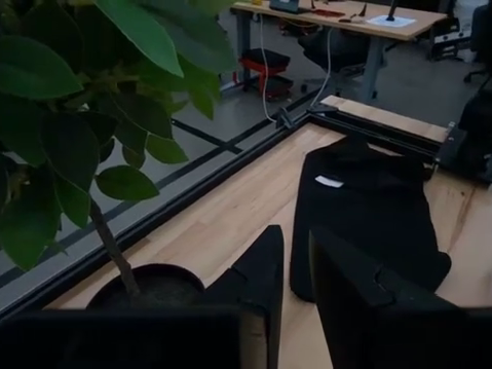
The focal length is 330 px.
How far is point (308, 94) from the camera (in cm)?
303.1
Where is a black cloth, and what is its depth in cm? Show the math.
Position in the image: (373, 211)
Edge pixels: (295, 222), (428, 211)
Span in the image = sqrt((428 - 295)^2 + (222 - 211)^2) = 133 px
Actual span: about 23.3 cm
Distance from the camera = focal length * actual span / span in the image = 330 * 23.3 / 133 = 57.8 cm
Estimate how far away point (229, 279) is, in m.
0.07
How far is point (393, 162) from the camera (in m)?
0.64
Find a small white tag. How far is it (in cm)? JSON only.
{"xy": [328, 182], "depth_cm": 63.1}
